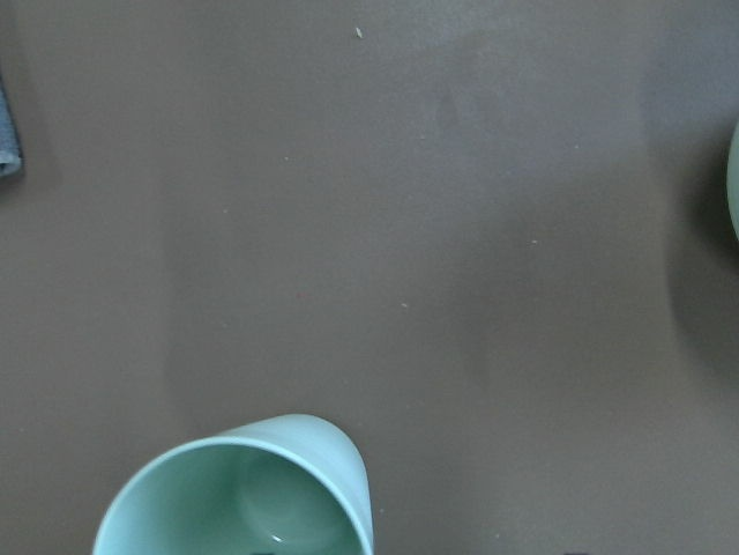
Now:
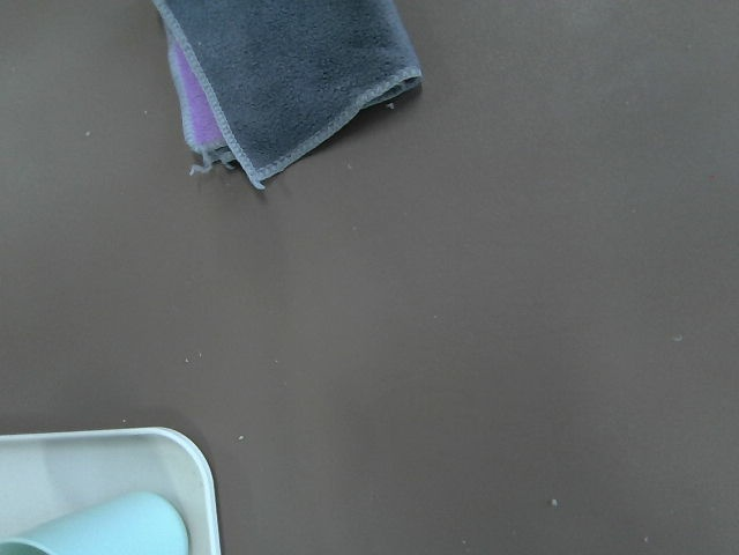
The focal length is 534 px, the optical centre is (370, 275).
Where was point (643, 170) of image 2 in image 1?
[237, 282]
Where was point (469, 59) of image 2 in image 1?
[75, 146]
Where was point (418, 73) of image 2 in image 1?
[10, 159]
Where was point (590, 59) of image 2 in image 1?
[193, 160]
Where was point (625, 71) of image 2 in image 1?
[226, 176]
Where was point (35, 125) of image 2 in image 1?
out of view
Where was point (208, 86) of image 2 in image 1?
out of view
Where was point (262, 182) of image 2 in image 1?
out of view
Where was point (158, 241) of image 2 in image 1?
out of view
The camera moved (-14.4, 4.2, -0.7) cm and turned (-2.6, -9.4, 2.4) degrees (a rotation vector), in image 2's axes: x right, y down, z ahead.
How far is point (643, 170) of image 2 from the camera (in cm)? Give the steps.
Match in image 1: (237, 282)
Lens distortion: small
Without the rotation = (237, 282) rotated by (2.6, 9.4, -2.4) degrees = (327, 261)
Disparity in x = 327 - 643 = -316 px
Pixels from centre = 327 - 370 = -43 px
Depth = (focal length * move right - pixels from centre * move ahead) / disparity = (534 * (-14.4) - (-43) * (-0.7)) / (-316) = (-7689.6 - 30.1) / (-316) = -7719.7 / (-316) = 24.4 cm
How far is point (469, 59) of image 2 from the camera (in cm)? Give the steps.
Match in image 1: (75, 146)
Lens distortion: small
Without the rotation = (75, 146) rotated by (2.6, 9.4, -2.4) degrees = (173, 140)
Disparity in x = 173 - 469 = -296 px
Pixels from centre = 173 - 370 = -197 px
Depth = (focal length * move right - pixels from centre * move ahead) / disparity = (534 * (-14.4) - (-197) * (-0.7)) / (-296) = (-7689.6 - 137.9) / (-296) = -7827.5 / (-296) = 26.4 cm
